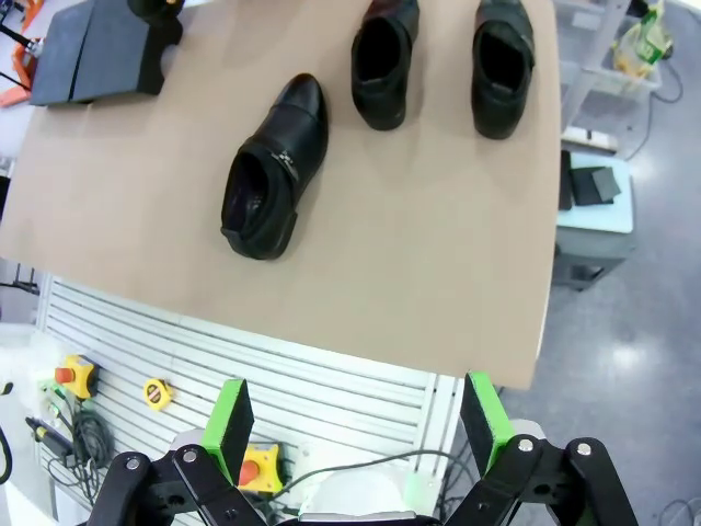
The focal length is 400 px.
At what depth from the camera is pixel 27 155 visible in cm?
74.0

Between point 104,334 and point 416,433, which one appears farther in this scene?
point 104,334

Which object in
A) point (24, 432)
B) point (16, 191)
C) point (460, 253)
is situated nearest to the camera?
point (460, 253)

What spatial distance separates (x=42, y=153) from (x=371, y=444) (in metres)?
0.962

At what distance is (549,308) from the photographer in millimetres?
1239

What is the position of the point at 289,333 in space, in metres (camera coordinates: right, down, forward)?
(-0.081, 0.084, 0.519)

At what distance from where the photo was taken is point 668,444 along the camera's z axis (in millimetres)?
1058

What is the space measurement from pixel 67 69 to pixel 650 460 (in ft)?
7.033

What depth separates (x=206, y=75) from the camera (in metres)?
0.608

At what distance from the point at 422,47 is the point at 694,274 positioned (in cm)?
139.1

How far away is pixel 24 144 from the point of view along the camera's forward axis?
0.753 m

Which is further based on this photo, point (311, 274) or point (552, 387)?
point (552, 387)

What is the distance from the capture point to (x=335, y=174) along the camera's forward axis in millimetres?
528

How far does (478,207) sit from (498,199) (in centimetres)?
2.9

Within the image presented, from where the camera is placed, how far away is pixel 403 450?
1.940 ft

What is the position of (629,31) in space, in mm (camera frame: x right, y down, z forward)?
(1086, -931, 1067)

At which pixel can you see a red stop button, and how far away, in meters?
(68, 375), 0.693 meters

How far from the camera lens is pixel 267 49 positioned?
0.583 m
